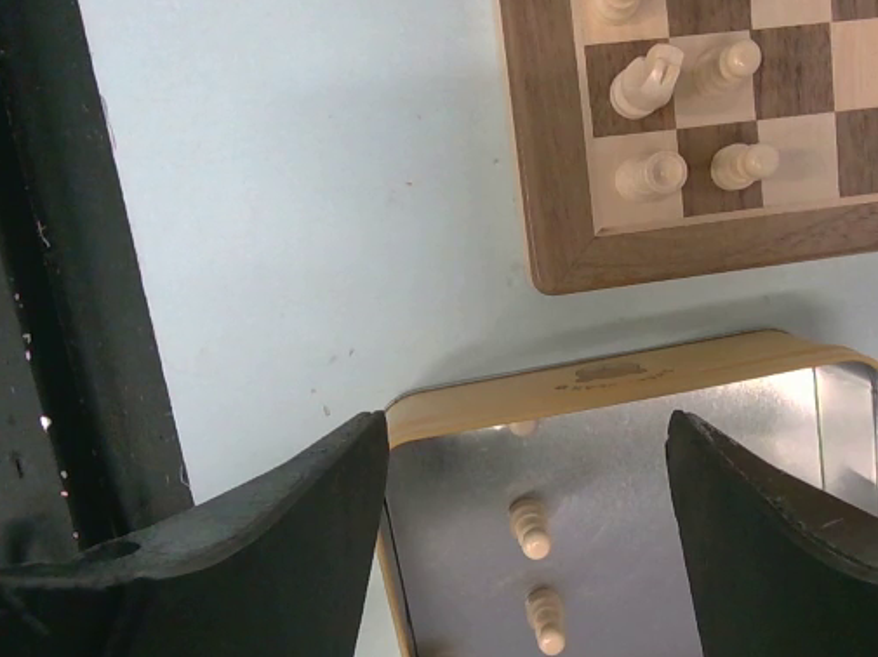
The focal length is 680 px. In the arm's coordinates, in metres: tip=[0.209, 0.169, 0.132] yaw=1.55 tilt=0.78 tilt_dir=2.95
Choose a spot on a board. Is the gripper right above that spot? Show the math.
Board: at (842, 6)
Spot straight below the gripper: (478, 356)
Offset right in the image ≈ 0.126 m
Offset up in the image ≈ 0.126 m
Image right, in the arm's axes = (cos(yaw), sin(yaw)) = (cos(1.55), sin(1.55)) = (0.021, 1.000)
Image up, in the arm's axes = (-sin(yaw), cos(yaw)) = (-1.000, 0.021)
Move = offset right × image right + offset up × image up = 0.126 × (0.021, 1.000) + 0.126 × (-1.000, 0.021) = (-0.123, 0.129) m
New position = tip + move = (0.209, 0.169) + (-0.123, 0.129) = (0.086, 0.298) m
Distance to move = √((-0.123)² + 0.129²) = 0.178 m
Lined up (within 0.02 m)? 0.178 ≥ 0.02, so no
